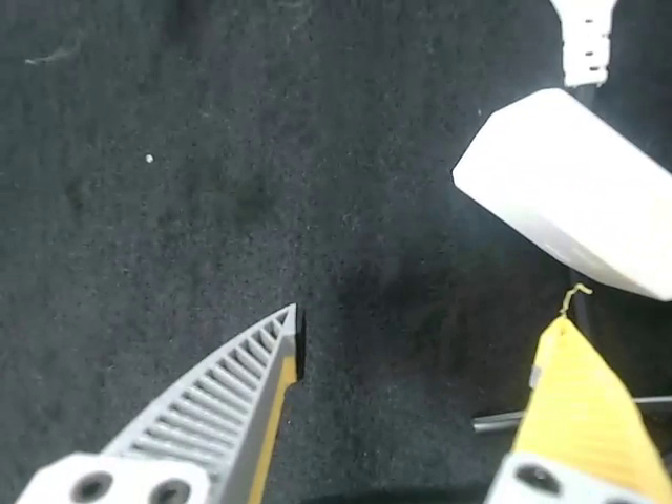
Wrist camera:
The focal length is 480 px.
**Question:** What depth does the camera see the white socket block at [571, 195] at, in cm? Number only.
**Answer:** 9.9

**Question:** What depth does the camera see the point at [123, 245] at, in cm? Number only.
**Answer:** 14.9

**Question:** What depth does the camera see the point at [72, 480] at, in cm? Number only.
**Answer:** 7.0

